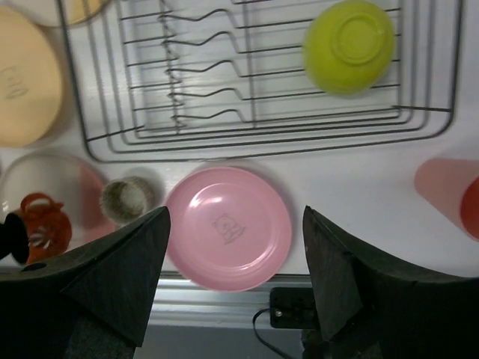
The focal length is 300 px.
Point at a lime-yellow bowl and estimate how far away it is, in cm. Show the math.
Location: (349, 46)
Endpoints: (302, 47), (394, 47)
Size in pixels = 394 - 302 = 92 px
True size: about 10.4 cm
Depth = focal length * true size / size in pixels = 300 * 10.4 / 92 = 33.9 cm
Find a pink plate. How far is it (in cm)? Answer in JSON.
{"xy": [228, 228], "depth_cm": 45.9}
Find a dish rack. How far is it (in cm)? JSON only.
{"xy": [254, 134], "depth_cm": 42.6}
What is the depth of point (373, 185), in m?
0.43
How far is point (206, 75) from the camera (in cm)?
41.4
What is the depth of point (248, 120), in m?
0.42
